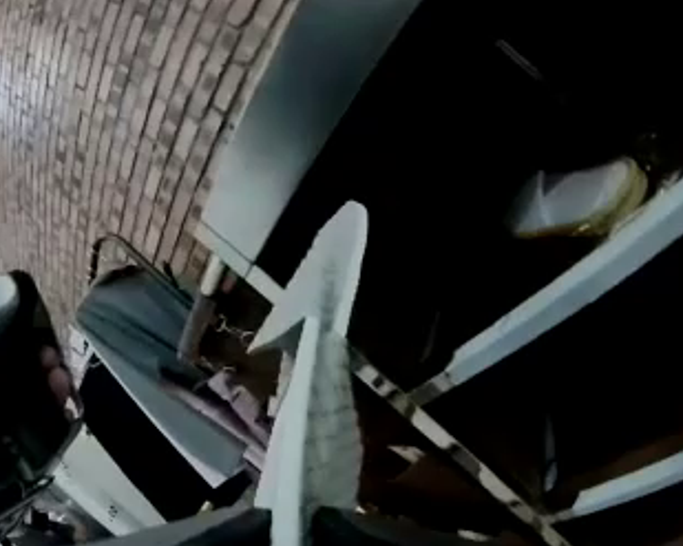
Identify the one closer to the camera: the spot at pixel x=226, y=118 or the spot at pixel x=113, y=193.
the spot at pixel x=226, y=118

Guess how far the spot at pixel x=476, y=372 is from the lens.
31.8 centimeters

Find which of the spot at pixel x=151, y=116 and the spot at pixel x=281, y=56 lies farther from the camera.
the spot at pixel x=151, y=116

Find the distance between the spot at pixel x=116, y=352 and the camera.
59.6 centimeters

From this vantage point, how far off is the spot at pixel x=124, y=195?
98.2 centimeters

